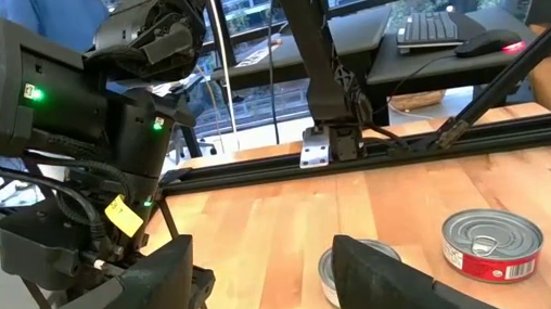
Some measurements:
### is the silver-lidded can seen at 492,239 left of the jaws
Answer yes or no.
no

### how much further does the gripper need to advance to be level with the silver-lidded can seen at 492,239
0.218 meters

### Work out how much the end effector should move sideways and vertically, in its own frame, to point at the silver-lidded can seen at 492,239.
right by 0.251 meters, then down by 0.114 meters

